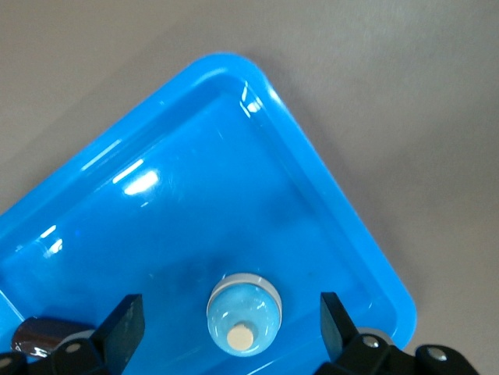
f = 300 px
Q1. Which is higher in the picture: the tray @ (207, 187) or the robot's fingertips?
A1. The tray @ (207, 187).

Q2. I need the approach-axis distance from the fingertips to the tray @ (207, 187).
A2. About 9.1 cm.

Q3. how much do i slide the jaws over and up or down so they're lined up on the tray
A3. 2.5 cm to the left; 5.1 cm up.

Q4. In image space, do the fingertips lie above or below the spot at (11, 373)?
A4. Above.

